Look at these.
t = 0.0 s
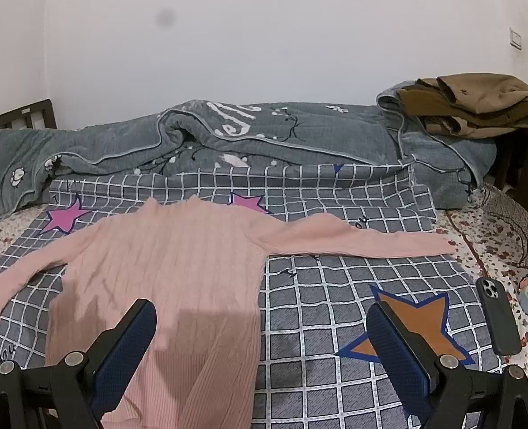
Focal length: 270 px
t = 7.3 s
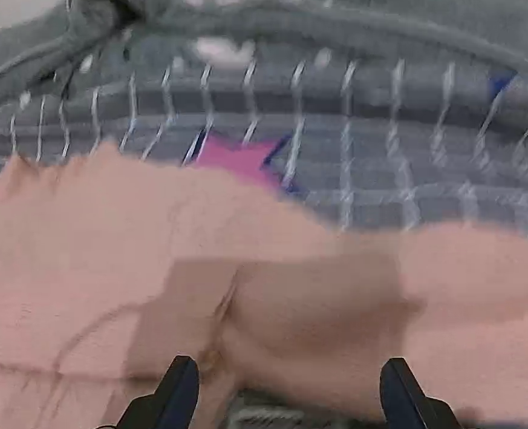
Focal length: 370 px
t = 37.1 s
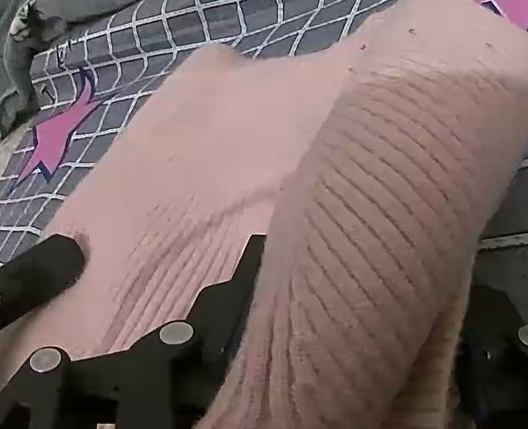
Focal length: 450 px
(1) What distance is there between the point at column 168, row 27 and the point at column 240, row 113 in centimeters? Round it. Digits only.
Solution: 29
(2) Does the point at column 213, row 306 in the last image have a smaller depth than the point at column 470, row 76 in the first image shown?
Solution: yes
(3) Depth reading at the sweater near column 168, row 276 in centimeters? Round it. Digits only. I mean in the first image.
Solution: 40
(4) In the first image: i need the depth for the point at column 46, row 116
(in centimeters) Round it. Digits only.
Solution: 98
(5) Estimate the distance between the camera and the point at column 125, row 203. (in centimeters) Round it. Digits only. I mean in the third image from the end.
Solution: 64
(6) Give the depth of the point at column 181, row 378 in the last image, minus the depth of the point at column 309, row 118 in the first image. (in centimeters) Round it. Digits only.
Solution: -69
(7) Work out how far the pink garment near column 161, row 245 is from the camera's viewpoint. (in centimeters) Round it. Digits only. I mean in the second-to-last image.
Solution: 22
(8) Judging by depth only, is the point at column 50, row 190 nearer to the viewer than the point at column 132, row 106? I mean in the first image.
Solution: yes
